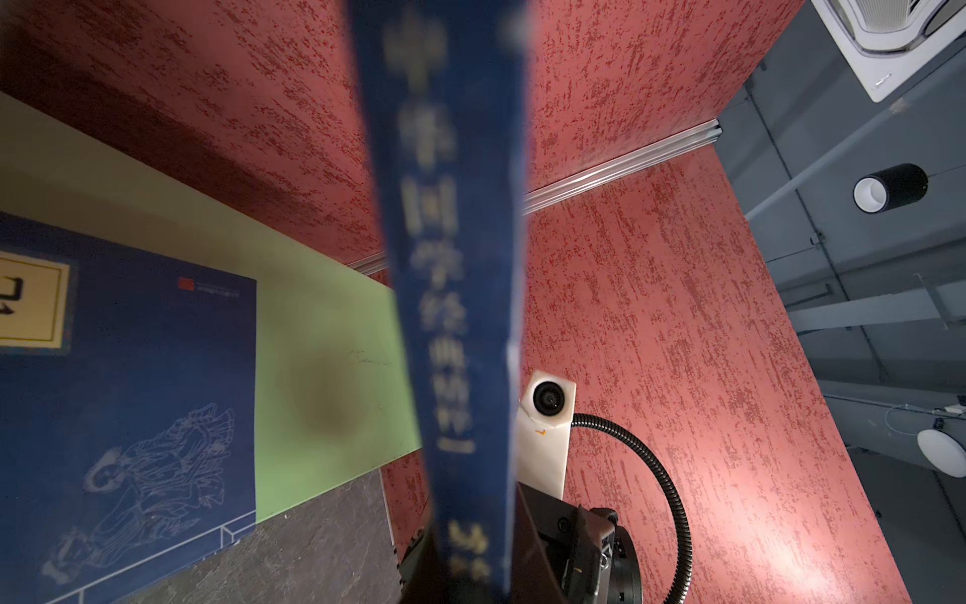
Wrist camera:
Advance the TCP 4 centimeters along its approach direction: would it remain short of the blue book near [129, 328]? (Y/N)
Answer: Y
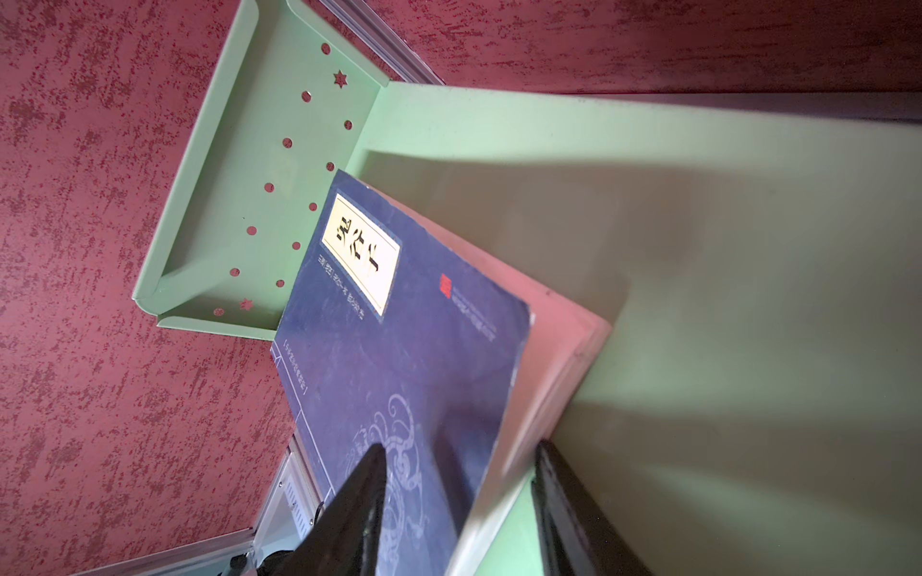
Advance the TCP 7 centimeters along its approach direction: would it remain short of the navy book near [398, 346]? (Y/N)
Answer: N
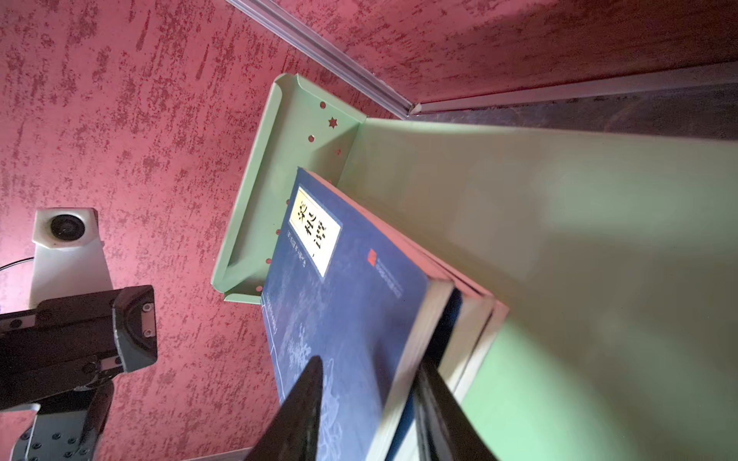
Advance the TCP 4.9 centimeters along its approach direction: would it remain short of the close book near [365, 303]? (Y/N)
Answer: N
